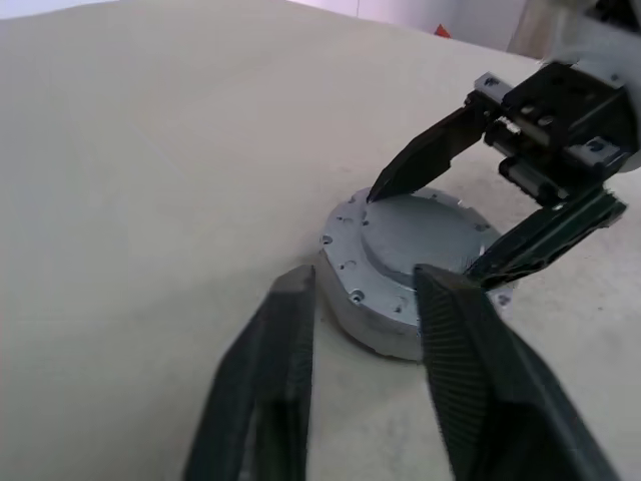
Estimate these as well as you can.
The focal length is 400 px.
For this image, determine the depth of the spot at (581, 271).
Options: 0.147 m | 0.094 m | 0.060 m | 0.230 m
0.230 m
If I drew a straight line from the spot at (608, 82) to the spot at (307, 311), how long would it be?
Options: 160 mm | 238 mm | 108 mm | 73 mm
160 mm
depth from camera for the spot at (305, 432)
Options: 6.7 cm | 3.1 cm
6.7 cm
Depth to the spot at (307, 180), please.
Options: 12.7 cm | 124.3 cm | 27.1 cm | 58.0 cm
27.1 cm
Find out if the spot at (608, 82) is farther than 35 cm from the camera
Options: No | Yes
No
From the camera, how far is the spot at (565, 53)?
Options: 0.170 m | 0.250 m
0.170 m
